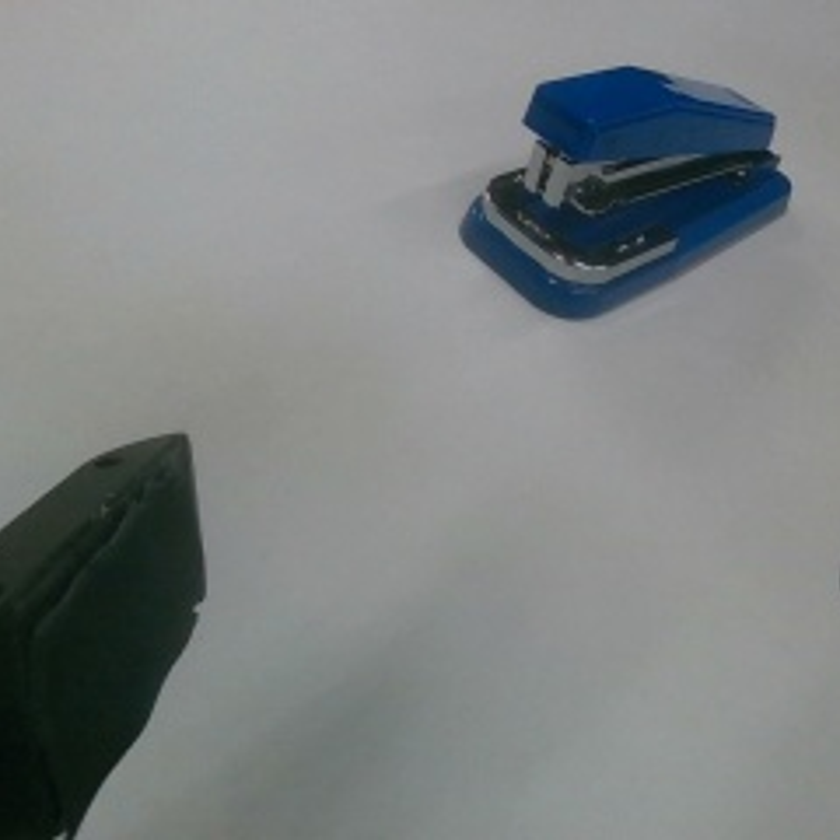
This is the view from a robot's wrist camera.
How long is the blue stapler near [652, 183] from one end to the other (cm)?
about 10.4 cm
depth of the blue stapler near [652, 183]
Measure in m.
about 0.245 m
